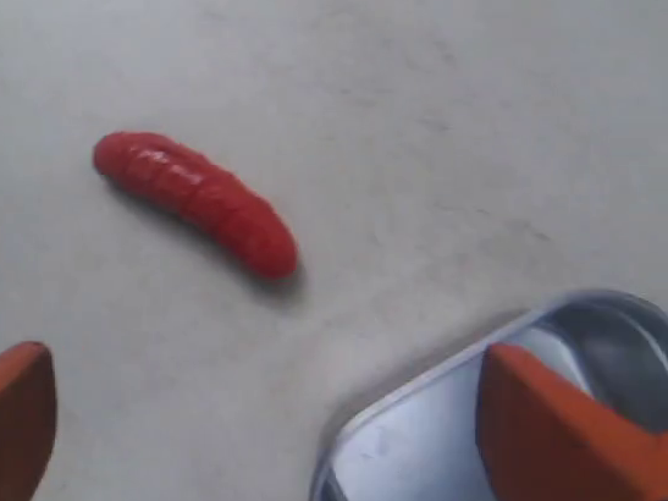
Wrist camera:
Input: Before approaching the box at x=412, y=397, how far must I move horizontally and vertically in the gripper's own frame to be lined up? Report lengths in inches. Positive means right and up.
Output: (2.4, -3.4)
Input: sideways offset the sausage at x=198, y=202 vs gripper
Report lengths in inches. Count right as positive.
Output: -1.1
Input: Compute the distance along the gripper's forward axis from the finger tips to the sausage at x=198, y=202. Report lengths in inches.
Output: 4.9
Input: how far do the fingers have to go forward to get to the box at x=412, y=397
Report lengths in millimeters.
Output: 113
